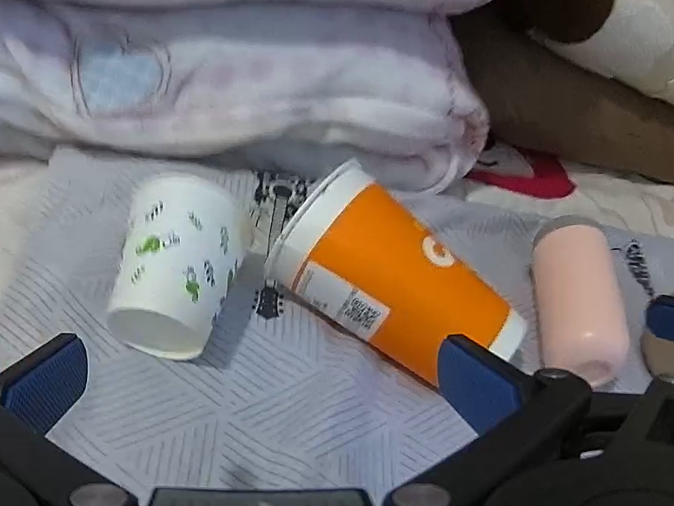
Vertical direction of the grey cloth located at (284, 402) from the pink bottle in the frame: down
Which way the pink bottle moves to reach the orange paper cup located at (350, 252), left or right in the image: left.
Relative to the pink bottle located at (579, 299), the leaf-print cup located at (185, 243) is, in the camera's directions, 9.4 in to the left, 1.6 in up and 1.0 in back.
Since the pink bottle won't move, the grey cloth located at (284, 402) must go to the right in the image to meet it.
